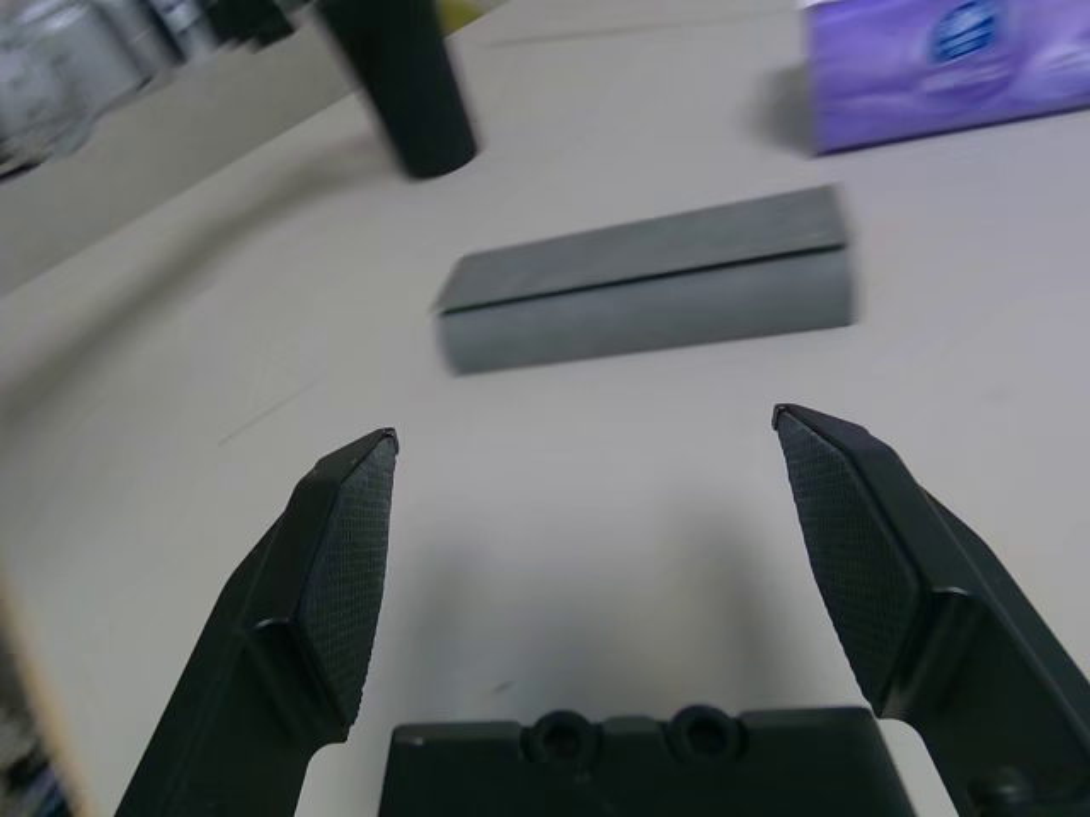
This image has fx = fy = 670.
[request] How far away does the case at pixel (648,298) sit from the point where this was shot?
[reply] around 23.7 cm
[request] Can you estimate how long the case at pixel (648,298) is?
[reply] around 15.0 cm
